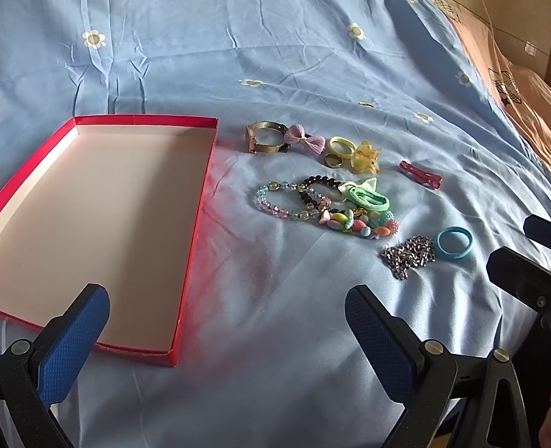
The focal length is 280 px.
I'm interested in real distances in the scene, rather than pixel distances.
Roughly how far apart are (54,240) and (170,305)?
0.418ft

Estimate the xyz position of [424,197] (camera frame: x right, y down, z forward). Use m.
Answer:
(0.169, -0.026, 0.285)

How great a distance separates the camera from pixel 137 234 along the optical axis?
8.55 inches

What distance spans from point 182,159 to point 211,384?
0.784ft

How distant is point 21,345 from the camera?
0.171 feet

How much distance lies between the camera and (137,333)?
0.158 meters

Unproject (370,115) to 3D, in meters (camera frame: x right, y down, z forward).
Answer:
(0.157, -0.167, 0.410)

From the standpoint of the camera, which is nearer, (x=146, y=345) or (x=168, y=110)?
(x=146, y=345)

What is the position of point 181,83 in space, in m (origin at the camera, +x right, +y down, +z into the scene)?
(-0.162, -0.254, 0.443)

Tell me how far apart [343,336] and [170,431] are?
119mm

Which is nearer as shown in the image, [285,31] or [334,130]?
[334,130]

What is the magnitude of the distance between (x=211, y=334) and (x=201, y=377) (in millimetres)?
30

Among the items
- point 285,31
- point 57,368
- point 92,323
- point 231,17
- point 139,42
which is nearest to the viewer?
point 57,368

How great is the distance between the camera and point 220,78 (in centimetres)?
46.9

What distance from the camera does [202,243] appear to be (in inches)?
8.66

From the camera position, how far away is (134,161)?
287 mm

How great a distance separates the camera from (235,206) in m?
0.255

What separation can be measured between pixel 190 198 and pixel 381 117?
328mm

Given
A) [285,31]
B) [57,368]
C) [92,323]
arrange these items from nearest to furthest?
[57,368] < [92,323] < [285,31]

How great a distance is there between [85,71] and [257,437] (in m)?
0.590

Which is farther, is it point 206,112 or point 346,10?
point 346,10

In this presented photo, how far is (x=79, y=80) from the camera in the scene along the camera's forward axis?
0.384 meters

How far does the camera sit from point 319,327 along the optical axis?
0.174 metres
